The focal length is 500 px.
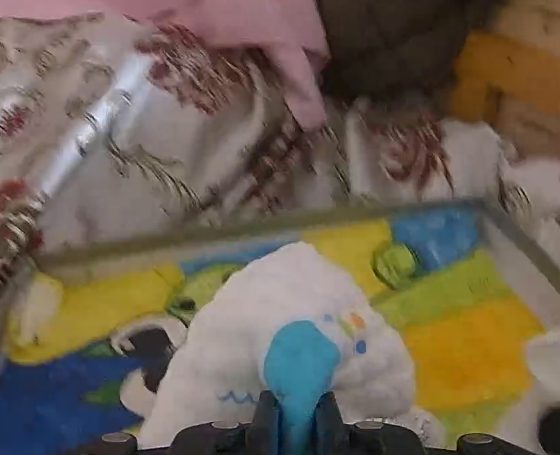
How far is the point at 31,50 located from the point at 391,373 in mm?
450

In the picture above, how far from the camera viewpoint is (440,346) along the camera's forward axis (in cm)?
27.7

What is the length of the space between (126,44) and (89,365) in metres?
0.304

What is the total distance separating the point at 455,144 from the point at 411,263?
0.463 feet

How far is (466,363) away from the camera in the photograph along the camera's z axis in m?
0.264

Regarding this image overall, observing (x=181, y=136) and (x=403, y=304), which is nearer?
(x=403, y=304)

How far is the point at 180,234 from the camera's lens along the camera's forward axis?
0.355 meters

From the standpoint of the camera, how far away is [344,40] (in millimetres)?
542

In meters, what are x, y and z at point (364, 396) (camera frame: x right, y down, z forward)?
(0.028, 0.057, 0.160)

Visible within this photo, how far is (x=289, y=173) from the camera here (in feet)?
1.548

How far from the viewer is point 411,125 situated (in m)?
0.491

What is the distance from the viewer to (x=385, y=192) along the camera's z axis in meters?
0.423

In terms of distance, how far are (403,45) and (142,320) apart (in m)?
0.410

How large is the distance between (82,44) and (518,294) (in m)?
0.433

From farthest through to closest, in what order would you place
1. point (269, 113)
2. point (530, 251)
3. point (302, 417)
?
point (269, 113) > point (530, 251) > point (302, 417)

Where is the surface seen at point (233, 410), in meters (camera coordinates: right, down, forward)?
(-0.013, 0.051, 0.133)

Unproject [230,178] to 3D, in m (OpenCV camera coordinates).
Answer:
(-0.042, -0.042, 0.427)

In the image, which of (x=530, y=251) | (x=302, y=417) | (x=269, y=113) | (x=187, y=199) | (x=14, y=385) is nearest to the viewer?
(x=302, y=417)

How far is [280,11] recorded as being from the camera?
1.700 feet

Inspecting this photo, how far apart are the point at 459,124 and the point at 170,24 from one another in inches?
12.85

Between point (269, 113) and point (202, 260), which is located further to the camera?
point (269, 113)

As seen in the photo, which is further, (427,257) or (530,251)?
(427,257)

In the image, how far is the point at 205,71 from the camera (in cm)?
47.2
